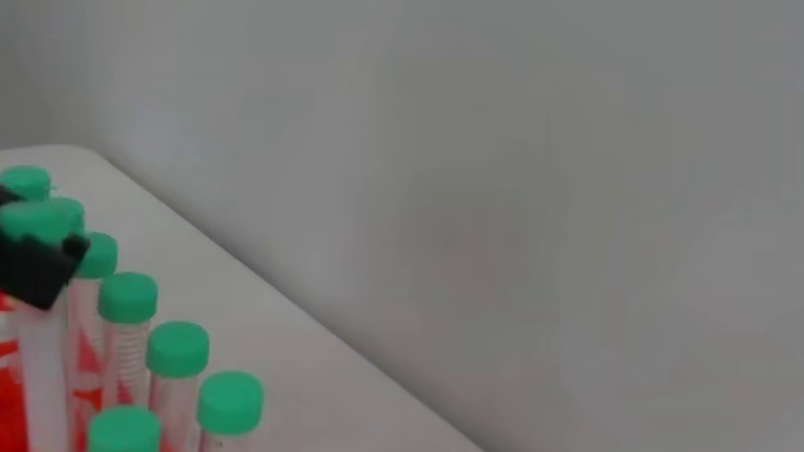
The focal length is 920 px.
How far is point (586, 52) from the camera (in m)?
0.391
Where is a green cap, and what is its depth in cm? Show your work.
Position in the image: (231, 396)
Endpoints: (199, 403), (261, 403)
Apparent span = 261 - 199 = 62 px
Real span ≈ 1.8 cm
Depth = focal length × real span / apparent span = 920 × 1.8 / 62 = 26.7 cm
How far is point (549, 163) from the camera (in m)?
0.414
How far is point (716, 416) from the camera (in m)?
0.380
